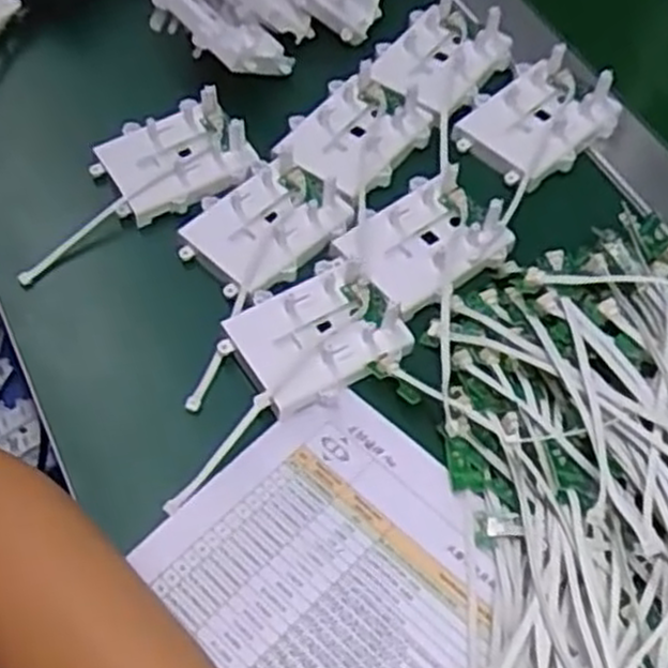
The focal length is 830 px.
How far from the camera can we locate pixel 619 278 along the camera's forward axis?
412 mm

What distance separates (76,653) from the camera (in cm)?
29.6

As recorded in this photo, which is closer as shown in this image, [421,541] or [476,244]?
[421,541]

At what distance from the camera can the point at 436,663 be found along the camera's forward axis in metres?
0.349

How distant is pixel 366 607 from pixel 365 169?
0.813 feet

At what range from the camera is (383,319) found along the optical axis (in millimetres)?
426

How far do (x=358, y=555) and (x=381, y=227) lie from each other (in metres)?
0.183

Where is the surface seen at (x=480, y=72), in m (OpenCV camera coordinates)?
(0.085, -0.154, 0.534)

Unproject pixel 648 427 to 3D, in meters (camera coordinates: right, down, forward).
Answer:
(0.136, 0.042, 0.379)

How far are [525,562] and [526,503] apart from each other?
2.7 centimetres

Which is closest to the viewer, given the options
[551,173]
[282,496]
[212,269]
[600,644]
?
[600,644]

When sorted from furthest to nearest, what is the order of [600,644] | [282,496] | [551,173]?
[551,173], [282,496], [600,644]

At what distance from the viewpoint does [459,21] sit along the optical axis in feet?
1.812

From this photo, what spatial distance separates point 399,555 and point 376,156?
9.17 inches

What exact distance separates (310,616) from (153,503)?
9.1cm

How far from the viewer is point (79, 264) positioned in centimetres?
46.1

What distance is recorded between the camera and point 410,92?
1.664 ft

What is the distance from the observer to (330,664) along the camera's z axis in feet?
1.139

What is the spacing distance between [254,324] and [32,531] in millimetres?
157

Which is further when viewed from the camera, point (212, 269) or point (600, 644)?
point (212, 269)

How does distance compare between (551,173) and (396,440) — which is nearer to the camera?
(396,440)

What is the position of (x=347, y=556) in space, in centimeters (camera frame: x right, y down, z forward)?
(0.6, 10.2, 37.4)

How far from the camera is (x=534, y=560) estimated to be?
36.8 centimetres
